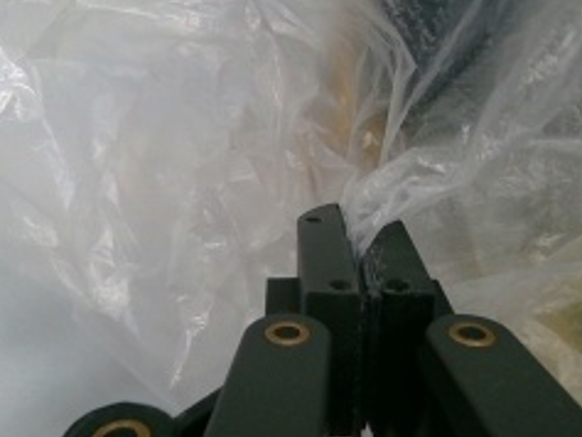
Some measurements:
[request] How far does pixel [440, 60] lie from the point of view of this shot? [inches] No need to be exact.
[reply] ~5in.
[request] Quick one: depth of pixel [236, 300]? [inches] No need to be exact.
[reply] ~5in.
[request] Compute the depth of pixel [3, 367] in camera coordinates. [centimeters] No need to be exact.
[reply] ~12cm.
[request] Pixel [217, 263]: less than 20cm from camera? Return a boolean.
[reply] True
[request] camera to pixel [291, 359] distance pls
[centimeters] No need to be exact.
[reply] ~7cm.
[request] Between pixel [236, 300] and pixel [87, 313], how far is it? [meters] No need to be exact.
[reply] ~0.03m.
